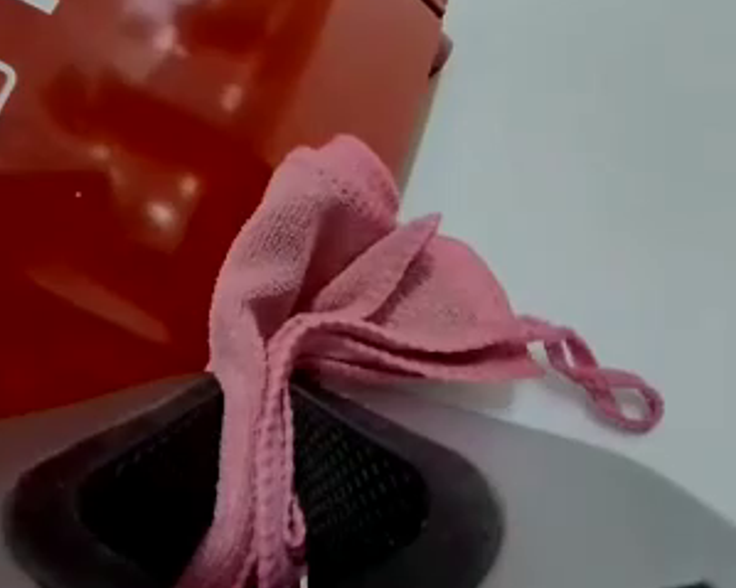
the spot at pixel column 308, row 360 depth from viewpoint	11.2 cm
the spot at pixel column 104, row 57 vs the spot at pixel column 252, row 82 farther	the spot at pixel column 252, row 82
the spot at pixel column 208, row 222 z distance from camera	10.0 cm
sensor-to-spot at pixel column 370, row 429 distance	8.3 cm
range to the spot at pixel column 304, row 377	10.8 cm
lens-to-spot at pixel column 193, row 262 distance	10.1 cm
